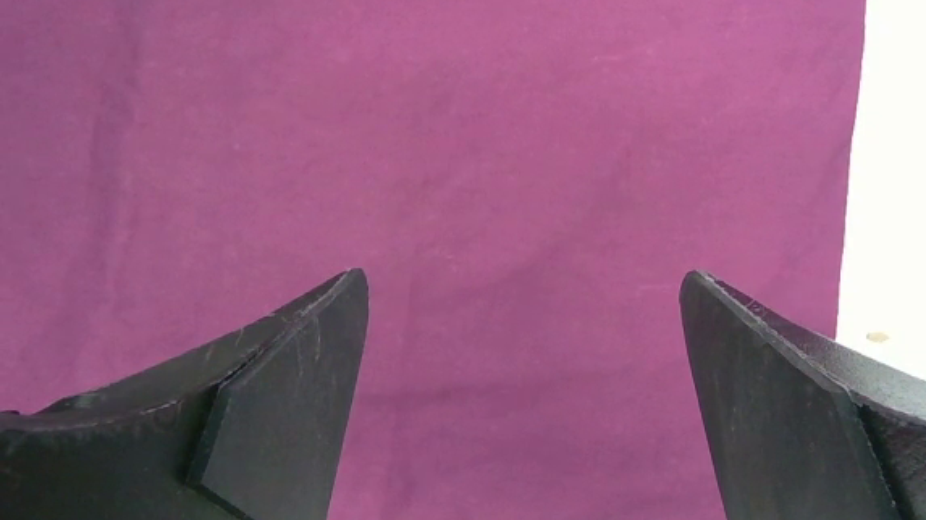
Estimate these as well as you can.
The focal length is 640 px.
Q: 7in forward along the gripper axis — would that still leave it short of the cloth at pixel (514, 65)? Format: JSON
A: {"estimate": false}
